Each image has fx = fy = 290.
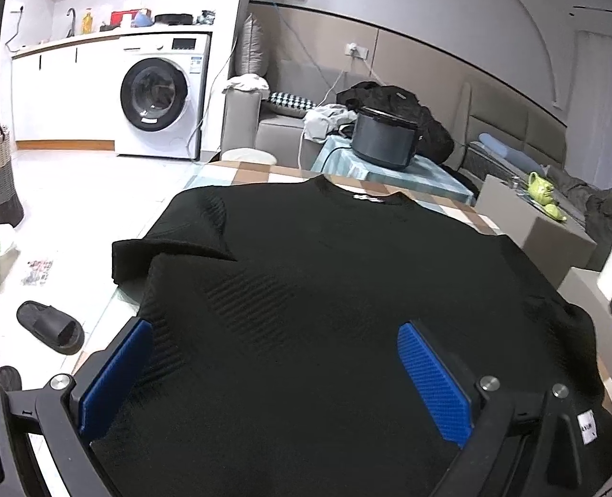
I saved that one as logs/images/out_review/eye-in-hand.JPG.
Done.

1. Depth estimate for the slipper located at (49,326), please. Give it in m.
about 0.668 meters
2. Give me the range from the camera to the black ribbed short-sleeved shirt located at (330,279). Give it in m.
about 0.363 meters
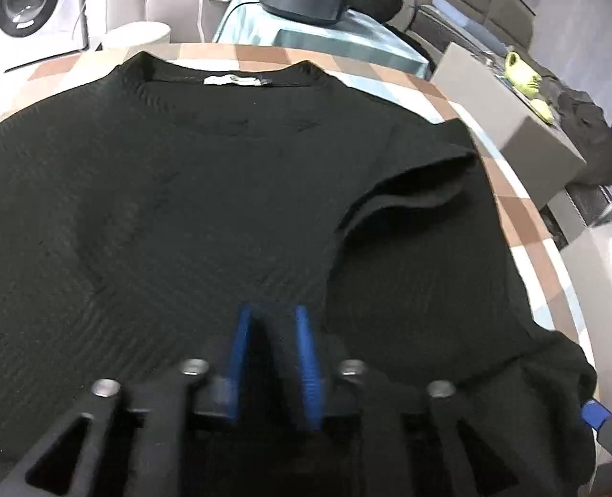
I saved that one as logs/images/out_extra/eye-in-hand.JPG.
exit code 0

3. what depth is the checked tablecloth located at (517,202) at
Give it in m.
about 0.336 meters
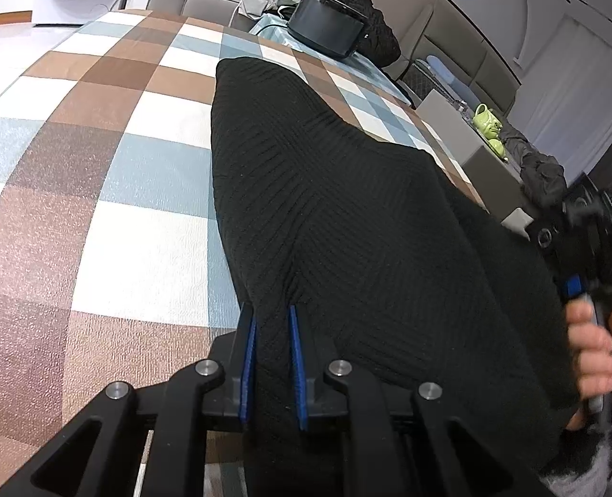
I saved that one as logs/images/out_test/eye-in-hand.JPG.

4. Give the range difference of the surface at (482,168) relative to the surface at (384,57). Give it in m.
about -0.766 meters
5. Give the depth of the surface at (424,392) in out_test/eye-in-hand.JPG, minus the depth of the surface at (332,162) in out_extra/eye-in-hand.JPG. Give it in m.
-0.152 meters
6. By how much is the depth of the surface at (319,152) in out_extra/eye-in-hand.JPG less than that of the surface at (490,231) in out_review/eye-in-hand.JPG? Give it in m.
0.466 meters
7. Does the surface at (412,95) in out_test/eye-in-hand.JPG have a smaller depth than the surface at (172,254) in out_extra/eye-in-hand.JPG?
no
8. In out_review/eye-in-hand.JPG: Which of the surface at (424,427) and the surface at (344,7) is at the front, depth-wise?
the surface at (424,427)
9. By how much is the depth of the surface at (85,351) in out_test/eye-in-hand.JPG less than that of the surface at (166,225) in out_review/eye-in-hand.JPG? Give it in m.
0.277 meters
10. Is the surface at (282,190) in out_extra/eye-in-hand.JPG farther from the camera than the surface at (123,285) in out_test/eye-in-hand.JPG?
yes
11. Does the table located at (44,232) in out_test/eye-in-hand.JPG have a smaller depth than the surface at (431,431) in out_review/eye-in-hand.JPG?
yes
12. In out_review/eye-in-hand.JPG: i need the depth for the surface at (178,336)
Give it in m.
about 0.236 meters
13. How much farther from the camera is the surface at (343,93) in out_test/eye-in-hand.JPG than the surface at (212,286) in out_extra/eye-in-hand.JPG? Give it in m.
0.361 meters
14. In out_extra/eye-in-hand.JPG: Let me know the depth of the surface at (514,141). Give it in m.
about 0.429 meters
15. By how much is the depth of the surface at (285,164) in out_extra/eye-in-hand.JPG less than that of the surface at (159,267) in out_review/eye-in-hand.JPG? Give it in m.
0.058 meters
